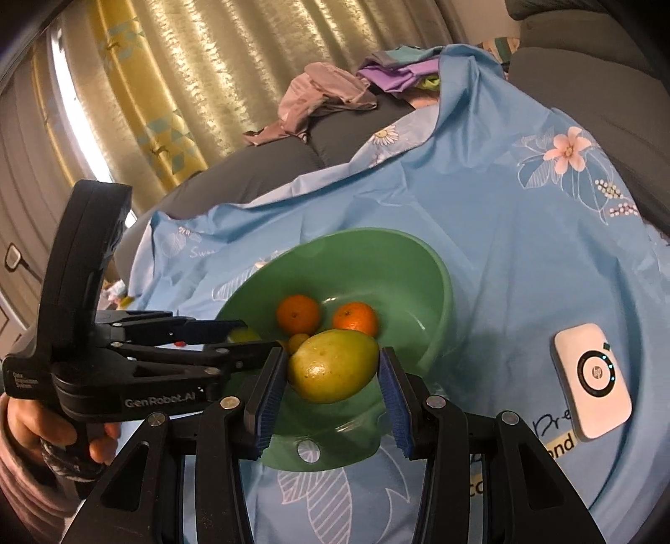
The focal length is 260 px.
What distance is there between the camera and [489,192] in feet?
1.19

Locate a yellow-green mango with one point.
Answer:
(333, 365)

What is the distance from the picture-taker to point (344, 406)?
19.1 centimetres

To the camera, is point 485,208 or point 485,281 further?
point 485,208

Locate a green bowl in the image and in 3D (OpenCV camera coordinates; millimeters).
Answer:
[436,268], at (70, -13, 168)

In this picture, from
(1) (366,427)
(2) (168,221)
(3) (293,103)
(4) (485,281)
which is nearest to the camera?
(1) (366,427)

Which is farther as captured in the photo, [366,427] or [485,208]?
[485,208]

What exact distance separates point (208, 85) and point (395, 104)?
786 mm

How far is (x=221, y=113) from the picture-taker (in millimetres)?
809

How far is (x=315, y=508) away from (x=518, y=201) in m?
0.46

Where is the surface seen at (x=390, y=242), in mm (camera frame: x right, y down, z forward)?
(50, -40, 225)

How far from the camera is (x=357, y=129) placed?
0.53 meters

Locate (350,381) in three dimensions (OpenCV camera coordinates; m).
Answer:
(0.007, 0.040, 0.103)

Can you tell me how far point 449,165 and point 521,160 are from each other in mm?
159

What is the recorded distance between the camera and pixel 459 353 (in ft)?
0.63

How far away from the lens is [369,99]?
0.49 metres

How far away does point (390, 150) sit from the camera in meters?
0.50

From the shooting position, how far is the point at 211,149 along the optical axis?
0.89 m

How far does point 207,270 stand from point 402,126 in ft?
1.76
